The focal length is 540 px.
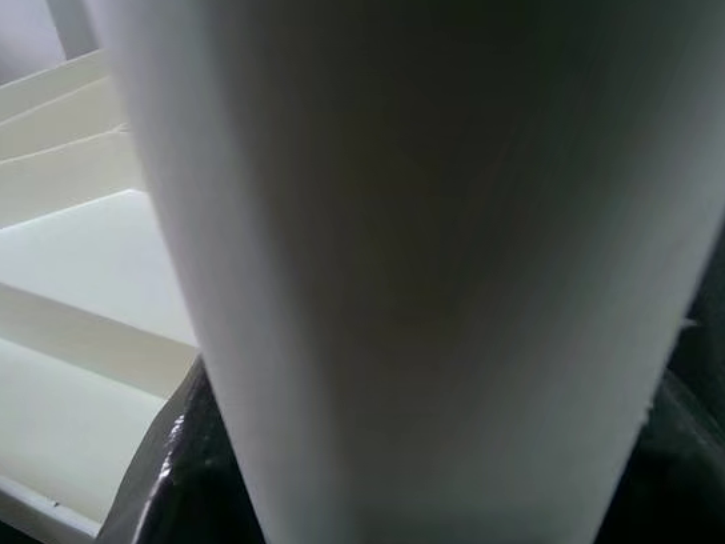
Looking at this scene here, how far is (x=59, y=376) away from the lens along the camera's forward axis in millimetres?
193

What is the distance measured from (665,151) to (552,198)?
12 millimetres

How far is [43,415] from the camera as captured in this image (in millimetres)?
179

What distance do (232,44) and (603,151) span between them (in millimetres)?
31

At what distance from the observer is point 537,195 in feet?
0.15

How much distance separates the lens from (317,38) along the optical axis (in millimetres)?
39

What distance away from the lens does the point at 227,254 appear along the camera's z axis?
0.171 ft

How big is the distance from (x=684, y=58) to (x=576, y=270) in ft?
0.06

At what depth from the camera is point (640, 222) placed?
0.166 feet

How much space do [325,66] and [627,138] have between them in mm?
26

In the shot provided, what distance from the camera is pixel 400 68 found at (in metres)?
0.04

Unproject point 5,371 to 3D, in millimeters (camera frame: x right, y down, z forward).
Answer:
(-130, 36, 195)

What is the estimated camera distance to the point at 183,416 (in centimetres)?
6.3

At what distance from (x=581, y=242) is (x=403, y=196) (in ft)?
0.06

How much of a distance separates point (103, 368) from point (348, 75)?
7.53 inches

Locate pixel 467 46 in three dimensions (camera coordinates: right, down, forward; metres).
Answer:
(0.007, -0.016, 0.038)

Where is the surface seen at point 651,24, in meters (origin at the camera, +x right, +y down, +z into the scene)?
(0.022, -0.019, 0.040)

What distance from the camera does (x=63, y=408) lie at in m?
0.18
